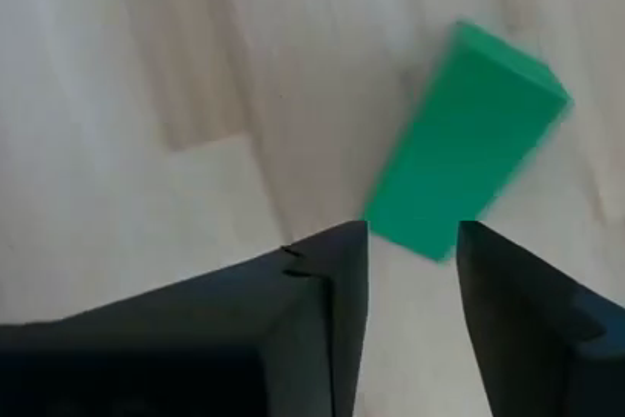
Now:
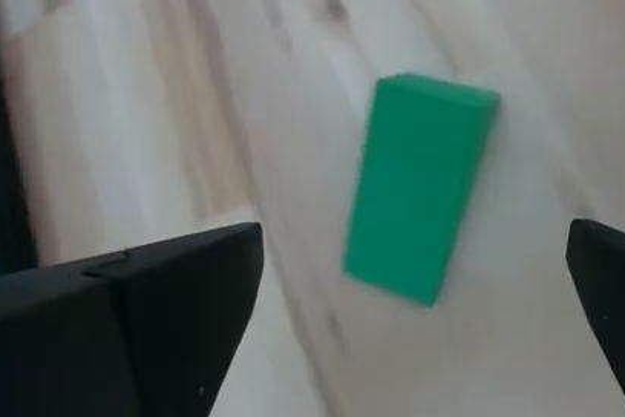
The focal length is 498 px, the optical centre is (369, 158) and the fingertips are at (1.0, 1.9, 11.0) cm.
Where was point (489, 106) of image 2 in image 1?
[565, 98]
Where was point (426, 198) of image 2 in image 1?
[476, 172]
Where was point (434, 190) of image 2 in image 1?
[486, 166]
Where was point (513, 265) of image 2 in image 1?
[522, 231]
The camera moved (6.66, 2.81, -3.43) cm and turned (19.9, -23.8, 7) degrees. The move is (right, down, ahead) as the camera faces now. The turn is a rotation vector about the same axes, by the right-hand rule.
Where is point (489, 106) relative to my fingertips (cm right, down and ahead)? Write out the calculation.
In image 1: (565, 98)
Lens distortion: small
With the camera's turn undone = (565, 98) rotated by (-19.9, 23.8, -7) degrees = (877, 237)
Parallax in x = 877 − 489 = 388 px
Pixels from centre = 877 − 369 = 508 px
Depth = (focal length × move right − pixels from centre × move ahead) / parallax = (498 × 6.66 − 508 × (-3.43)) / 388 = (3316.68 − (-1742.44)) / 388 = 5059.12 / 388 = 13.0 cm
Right of the camera = (x − centre x) × depth / focal length = (489 − 369) × 13.0 / 498 = 3.1 cm
Down from the camera = (y − centre y) × depth / focal length = (106 − 158) × 13.0 / 498 = -1.4 cm
Offset = (right, down, depth) − fingertips = (3.1, -1.4, 13.0) − (1.0, 1.9, 11.0) = (2.1, -3.3, 2.0) cm
Would closing now pinch that exact spot? no
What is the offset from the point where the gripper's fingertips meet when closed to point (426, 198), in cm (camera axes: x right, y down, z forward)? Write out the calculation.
In image 1: (476, 172)
Lens distortion: small
With the camera's turn undone = (476, 172) rotated by (-19.9, 23.8, -7) degrees = (766, 347)
Parallax in x = 766 − 426 = 340 px
Pixels from centre = 766 − 369 = 397 px
Depth = (focal length × move right − pixels from centre × move ahead) / parallax = (498 × 6.66 − 397 × (-3.43)) / 340 = (3316.68 − (-1361.71)) / 340 = 4678.39 / 340 = 13.8 cm
Right of the camera = (x − centre x) × depth / focal length = (426 − 369) × 13.8 / 498 = 1.6 cm
Down from the camera = (y − centre y) × depth / focal length = (198 − 158) × 13.8 / 498 = 1.1 cm
Offset = (right, down, depth) − fingertips = (1.6, 1.1, 13.8) − (1.0, 1.9, 11.0) = (0.6, -0.8, 2.8) cm
Would closing now pinch that exact spot? no
